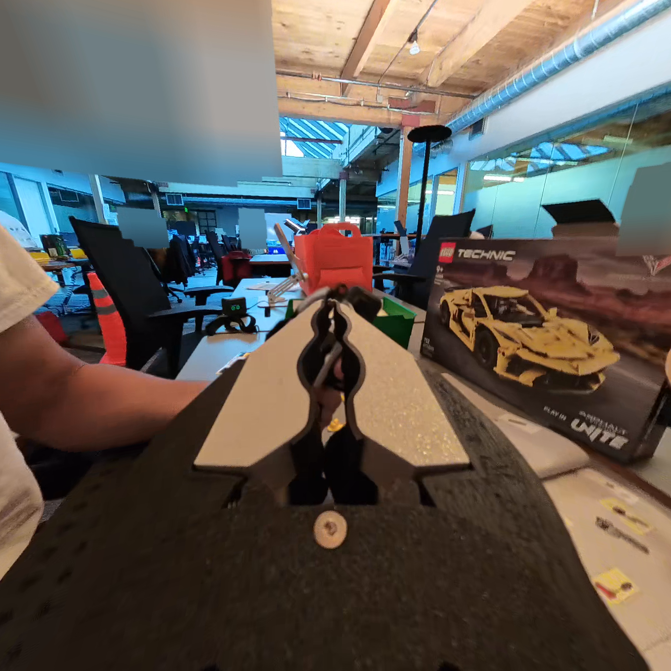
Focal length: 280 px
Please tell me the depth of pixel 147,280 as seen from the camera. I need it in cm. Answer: 125cm.
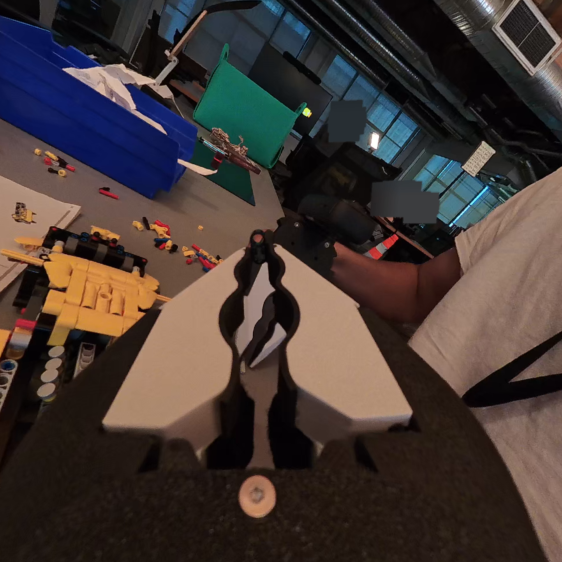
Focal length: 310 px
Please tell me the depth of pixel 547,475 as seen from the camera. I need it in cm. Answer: 26cm.
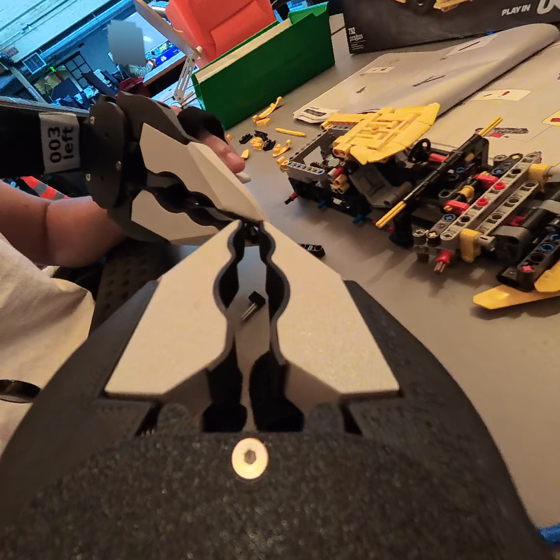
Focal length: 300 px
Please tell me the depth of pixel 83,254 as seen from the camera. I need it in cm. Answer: 38cm.
